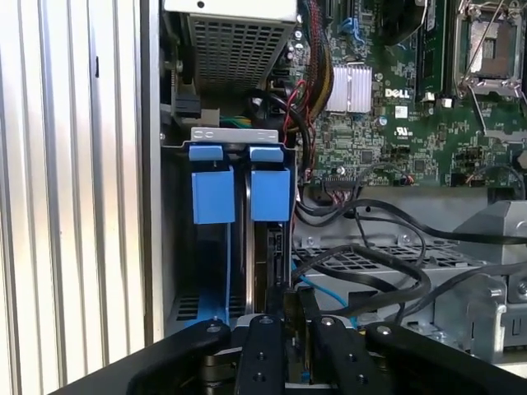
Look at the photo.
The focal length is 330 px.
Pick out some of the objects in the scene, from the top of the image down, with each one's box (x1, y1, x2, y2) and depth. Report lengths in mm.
green motherboard: [291, 0, 527, 186], 329 mm
silver heatsink: [164, 0, 296, 91], 184 mm
metal CPU socket: [454, 2, 525, 97], 328 mm
blue cable: [340, 18, 353, 34], 295 mm
silver heatsink: [326, 63, 372, 114], 302 mm
black cable: [246, 89, 311, 175], 226 mm
black cable: [352, 162, 413, 200], 313 mm
black cable: [470, 164, 526, 200], 348 mm
black cable: [296, 191, 338, 217], 309 mm
black cable: [295, 207, 347, 228], 303 mm
black cable: [403, 262, 527, 317], 218 mm

